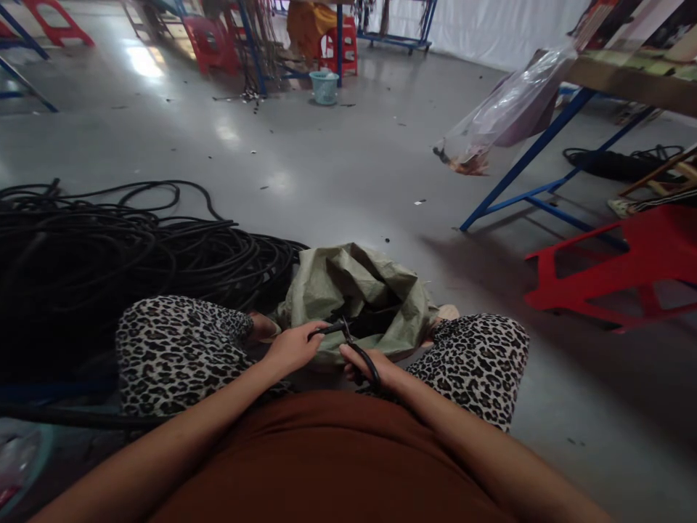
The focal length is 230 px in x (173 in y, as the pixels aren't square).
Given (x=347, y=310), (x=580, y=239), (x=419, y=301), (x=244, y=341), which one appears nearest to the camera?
(x=244, y=341)

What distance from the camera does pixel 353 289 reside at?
0.763 metres

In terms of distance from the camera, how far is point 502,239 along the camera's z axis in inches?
46.25

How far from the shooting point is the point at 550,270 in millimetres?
885

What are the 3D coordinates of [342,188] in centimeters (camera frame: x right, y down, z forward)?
(-3.3, -59.0, 139.3)

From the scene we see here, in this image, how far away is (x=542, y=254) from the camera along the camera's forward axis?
0.982 metres

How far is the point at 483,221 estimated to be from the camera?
118.5 centimetres

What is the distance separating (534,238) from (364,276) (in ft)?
3.602

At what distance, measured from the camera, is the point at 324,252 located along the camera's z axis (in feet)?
2.459

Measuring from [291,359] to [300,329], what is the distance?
60mm

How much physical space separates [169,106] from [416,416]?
2.925 meters

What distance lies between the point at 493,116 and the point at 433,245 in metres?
0.664

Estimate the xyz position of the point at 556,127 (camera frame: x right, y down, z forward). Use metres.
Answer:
(0.624, -0.536, 0.646)

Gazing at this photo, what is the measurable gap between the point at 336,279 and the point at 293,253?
26.9cm

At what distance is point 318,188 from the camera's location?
139.1cm

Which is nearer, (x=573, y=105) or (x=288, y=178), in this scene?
(x=573, y=105)

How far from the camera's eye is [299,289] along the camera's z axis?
0.615 meters

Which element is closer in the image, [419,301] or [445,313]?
[419,301]

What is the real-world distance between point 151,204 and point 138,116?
1279 millimetres

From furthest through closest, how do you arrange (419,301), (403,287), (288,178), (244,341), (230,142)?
(230,142)
(288,178)
(403,287)
(419,301)
(244,341)

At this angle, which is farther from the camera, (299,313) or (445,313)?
(445,313)

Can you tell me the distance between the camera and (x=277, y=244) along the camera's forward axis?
985mm

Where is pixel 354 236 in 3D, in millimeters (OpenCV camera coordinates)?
(29, -164, 1130)
